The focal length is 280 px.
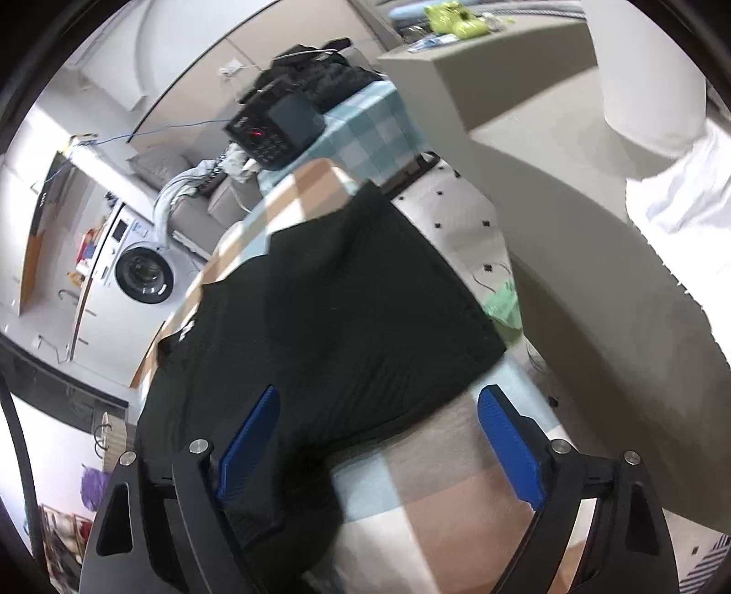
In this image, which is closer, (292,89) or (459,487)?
(459,487)

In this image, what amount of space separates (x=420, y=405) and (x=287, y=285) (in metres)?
0.14

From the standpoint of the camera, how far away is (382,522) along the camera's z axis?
0.13 metres

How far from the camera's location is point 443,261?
177 millimetres

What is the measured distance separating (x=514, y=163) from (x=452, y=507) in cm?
19.4

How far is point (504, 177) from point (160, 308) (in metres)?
2.30

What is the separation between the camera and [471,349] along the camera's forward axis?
13.9 centimetres

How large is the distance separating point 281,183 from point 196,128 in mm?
1832

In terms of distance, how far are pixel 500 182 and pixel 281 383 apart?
204mm

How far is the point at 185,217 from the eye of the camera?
1.18 metres

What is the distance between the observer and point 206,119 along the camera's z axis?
134.1 centimetres

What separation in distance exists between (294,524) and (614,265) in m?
0.24

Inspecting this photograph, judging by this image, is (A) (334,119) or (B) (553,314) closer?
(B) (553,314)

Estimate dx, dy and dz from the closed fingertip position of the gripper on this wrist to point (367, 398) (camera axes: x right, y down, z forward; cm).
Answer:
(-0.7, 0.9, 1.9)

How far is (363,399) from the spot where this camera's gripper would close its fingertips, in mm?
23

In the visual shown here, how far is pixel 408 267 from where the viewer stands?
0.18 metres

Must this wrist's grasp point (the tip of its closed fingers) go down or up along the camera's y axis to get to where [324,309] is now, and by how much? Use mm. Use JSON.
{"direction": "up", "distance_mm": 41}

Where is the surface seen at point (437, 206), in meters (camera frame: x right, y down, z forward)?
(0.190, -0.354, 0.842)

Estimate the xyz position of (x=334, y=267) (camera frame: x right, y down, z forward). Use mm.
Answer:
(-34, -37, 211)

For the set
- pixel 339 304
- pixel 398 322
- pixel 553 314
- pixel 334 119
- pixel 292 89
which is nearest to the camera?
pixel 398 322

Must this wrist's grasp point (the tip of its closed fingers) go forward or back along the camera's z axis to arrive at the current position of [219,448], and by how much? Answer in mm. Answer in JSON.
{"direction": "back", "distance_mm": 61}

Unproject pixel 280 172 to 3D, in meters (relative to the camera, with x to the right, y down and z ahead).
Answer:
(-0.309, -0.455, 0.758)

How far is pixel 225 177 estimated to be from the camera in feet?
4.21

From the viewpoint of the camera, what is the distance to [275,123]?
0.62 meters

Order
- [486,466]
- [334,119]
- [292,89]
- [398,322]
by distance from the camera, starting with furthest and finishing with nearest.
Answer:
[334,119]
[292,89]
[398,322]
[486,466]

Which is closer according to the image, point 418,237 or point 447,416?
point 447,416

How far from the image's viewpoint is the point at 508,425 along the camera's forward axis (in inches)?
3.31
